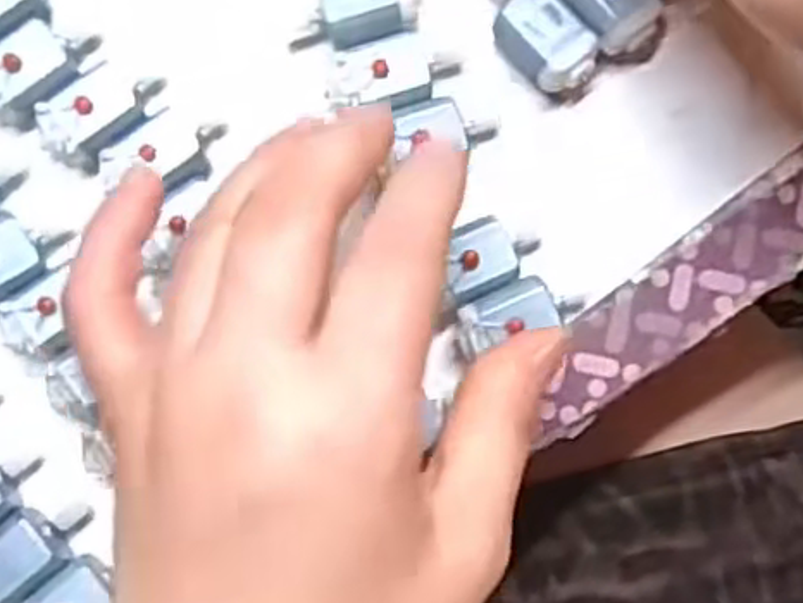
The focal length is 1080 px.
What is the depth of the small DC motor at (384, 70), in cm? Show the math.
Endpoints: (327, 92), (454, 55)
Physical size ≈ 3.7 cm
Size in the image = sqrt((454 - 327)^2 + (92 - 55)^2) = 132 px
Depth = focal length * physical size / size in the image = 1080 * 3.7 / 132 = 30.3 cm
